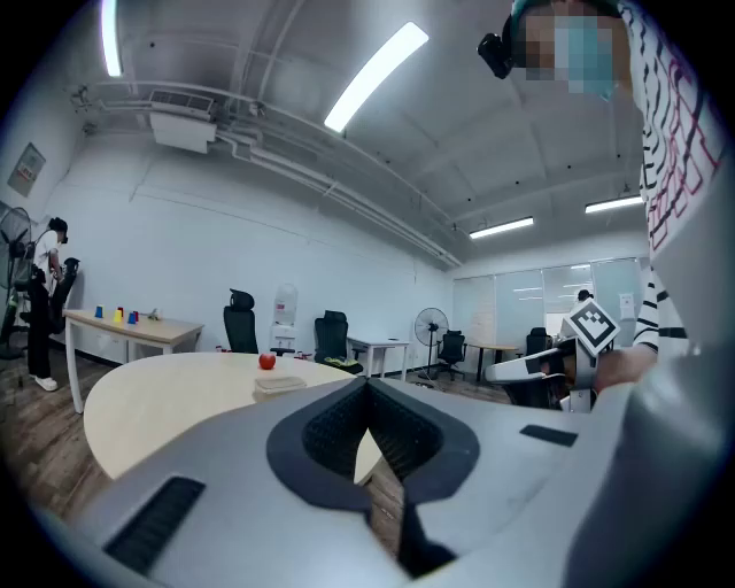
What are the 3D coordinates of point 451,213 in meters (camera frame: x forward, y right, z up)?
(3.852, 2.114, 2.019)

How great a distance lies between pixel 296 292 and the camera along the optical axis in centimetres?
215.6

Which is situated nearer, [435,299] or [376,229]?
[376,229]

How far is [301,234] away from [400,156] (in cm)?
226.2

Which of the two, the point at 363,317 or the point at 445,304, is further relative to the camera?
the point at 445,304

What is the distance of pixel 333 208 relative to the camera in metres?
2.83

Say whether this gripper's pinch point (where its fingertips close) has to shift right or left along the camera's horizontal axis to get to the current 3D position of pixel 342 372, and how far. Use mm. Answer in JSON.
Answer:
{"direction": "left", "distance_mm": 141}

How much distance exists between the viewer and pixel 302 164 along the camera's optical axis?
1919 mm

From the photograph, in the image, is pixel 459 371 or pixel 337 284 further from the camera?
pixel 459 371

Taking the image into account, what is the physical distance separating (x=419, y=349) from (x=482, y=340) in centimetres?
162.5

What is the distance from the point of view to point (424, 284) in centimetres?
419.2

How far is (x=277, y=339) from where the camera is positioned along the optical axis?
6.210 feet

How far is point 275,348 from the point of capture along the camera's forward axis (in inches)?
63.04

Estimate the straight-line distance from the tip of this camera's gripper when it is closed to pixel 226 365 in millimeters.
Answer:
915

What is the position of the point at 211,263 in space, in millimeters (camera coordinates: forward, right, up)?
(1699, -1893, 373)

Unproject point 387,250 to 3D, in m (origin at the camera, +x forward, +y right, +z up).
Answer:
(3.531, 0.430, 0.895)

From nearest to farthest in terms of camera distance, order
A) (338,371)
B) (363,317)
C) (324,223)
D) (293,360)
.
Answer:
(338,371)
(293,360)
(324,223)
(363,317)

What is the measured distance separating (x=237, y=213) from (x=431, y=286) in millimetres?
4338

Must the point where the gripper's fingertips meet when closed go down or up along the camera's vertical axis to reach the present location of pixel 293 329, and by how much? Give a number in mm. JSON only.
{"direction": "down", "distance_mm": 380}

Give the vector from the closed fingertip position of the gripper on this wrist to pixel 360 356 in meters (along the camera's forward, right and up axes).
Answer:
(2.438, -0.111, -0.897)

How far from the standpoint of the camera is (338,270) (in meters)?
2.79

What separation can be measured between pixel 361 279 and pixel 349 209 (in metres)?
1.34

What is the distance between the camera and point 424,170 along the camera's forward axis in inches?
105.56

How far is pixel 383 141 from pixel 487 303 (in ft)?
13.71

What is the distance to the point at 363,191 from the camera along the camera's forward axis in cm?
308.8

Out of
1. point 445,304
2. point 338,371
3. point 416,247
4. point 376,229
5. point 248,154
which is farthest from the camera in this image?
point 445,304

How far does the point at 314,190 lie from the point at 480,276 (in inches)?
171.21
